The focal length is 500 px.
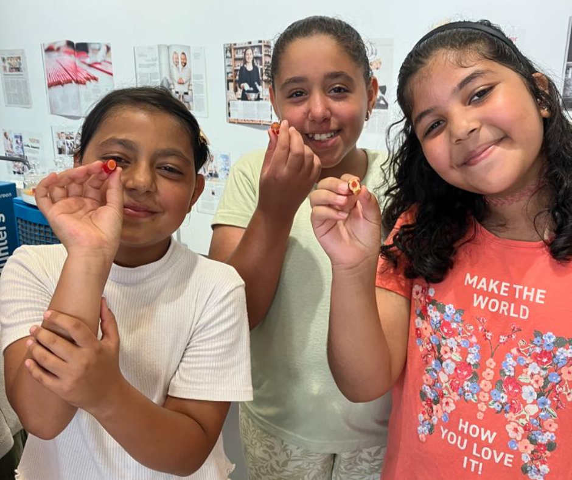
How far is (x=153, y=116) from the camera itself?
822 mm

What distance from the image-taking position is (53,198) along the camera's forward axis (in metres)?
0.74

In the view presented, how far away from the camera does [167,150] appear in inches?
32.1

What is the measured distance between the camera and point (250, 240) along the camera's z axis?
93 cm

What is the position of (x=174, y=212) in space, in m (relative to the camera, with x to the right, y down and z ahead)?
(-0.18, -0.05, 0.83)

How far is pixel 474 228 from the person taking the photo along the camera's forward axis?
849 mm

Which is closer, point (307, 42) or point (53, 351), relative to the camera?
point (53, 351)

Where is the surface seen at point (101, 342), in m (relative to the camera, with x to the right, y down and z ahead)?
(-0.23, 0.13, 0.63)

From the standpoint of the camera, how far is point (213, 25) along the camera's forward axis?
1840 millimetres

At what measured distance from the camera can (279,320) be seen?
0.98 meters

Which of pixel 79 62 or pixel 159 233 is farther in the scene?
pixel 79 62

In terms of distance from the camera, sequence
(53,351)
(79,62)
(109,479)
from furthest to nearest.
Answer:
(79,62)
(109,479)
(53,351)

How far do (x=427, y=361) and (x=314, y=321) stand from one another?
23cm

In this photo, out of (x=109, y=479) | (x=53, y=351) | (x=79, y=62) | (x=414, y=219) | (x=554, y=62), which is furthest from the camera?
(x=79, y=62)

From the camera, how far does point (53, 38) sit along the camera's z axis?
90.7 inches

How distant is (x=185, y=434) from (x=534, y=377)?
52 centimetres

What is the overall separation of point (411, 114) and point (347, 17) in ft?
2.88

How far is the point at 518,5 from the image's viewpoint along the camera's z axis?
1.33m

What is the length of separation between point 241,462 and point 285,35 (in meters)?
1.34

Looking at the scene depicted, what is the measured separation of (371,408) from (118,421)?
506 mm

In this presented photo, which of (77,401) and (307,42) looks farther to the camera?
(307,42)

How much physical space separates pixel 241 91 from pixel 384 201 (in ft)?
3.38

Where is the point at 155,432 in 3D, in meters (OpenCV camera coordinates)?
(-0.18, 0.26, 0.68)
